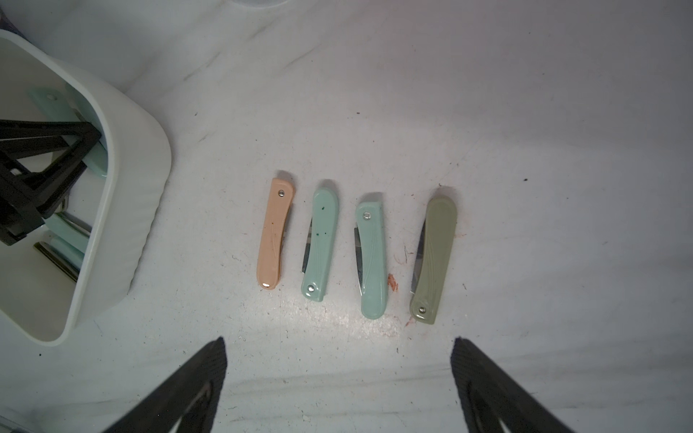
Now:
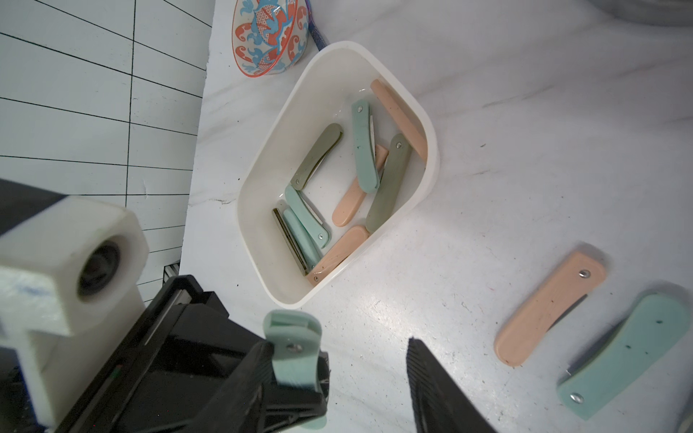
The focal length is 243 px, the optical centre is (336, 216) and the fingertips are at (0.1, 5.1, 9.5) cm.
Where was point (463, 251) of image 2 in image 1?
[216, 211]
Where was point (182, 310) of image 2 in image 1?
out of view
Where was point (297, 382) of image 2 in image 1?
out of view
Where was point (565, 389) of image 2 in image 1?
[304, 286]
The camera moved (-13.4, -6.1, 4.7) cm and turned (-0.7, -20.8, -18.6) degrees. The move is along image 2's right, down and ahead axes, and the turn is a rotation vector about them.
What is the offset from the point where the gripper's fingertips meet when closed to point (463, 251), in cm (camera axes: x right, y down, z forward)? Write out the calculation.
In image 1: (216, 211)
Lens distortion: small
Corrected for the turn = (216, 211) rotated by (0.7, 20.8, 18.6) degrees = (319, 188)
Disparity in x = 319 − 463 = -144 px
Pixels from centre = 319 − 336 = -17 px
Depth = (focal length × move right − pixels from centre × move ahead) / disparity = (243 × (-13.4) − (-17) × 4.7) / (-144) = (-3256.2 − (-79.9)) / (-144) = -3176.3 / (-144) = 22.1 cm
Right of the camera ≈ 11.6 cm
Down from the camera ≈ 3.0 cm
From the fingertips = (right, down, depth) − fingertips = (11.6, 3.0, 22.1) − (0.1, 5.1, 9.5) = (11.5, -2.1, 12.6) cm
Would the fingertips close on that exact spot? no
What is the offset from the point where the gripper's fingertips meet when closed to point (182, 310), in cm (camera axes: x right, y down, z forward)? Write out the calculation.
In image 1: out of view, so can't triangulate
Estimated depth ≈ 13.0 cm
Right of the camera ≈ -8.2 cm
Down from the camera ≈ 4.7 cm
From the fingertips = (right, down, depth) − fingertips = (-8.2, 4.7, 13.0) − (0.1, 5.1, 9.5) = (-8.3, -0.4, 3.5) cm
Would the fingertips close on that exact spot? no
